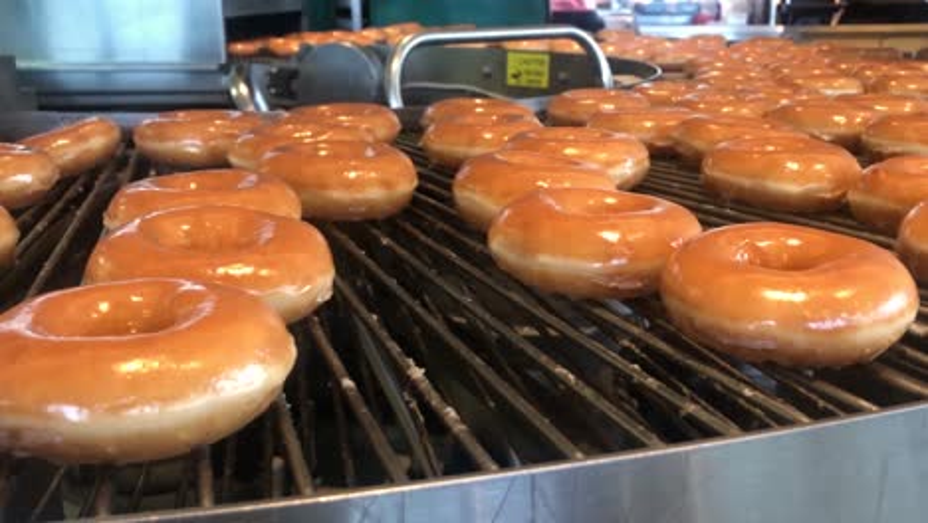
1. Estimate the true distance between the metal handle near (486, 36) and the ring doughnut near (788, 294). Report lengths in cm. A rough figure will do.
58 cm
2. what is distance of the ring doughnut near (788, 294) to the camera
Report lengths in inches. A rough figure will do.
21 in
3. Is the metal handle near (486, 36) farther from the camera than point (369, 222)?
yep
